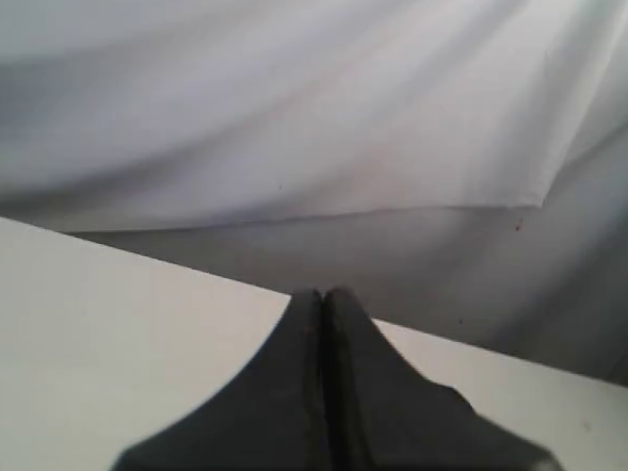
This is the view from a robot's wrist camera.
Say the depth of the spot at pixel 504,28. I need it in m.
0.919 m
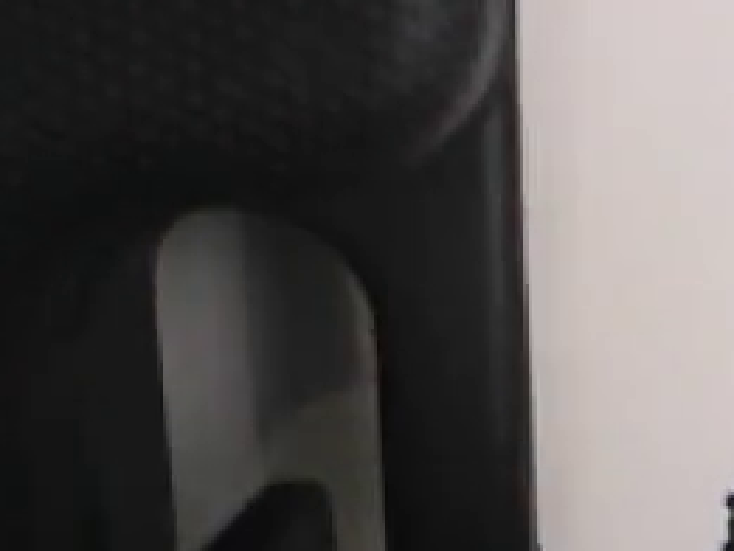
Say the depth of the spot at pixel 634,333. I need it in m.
0.162 m
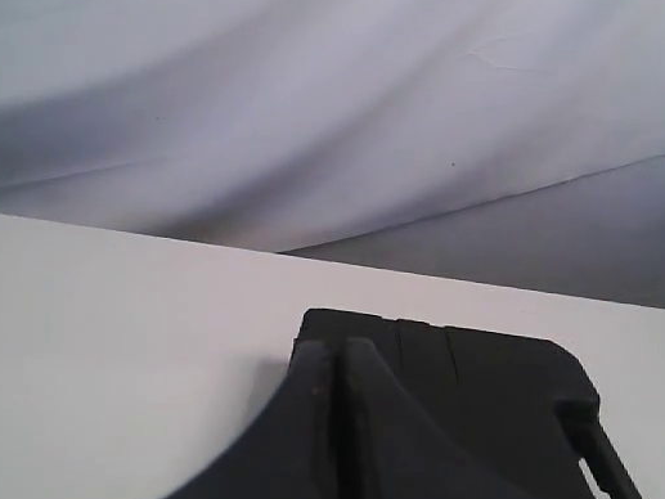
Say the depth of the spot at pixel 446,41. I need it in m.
0.891 m
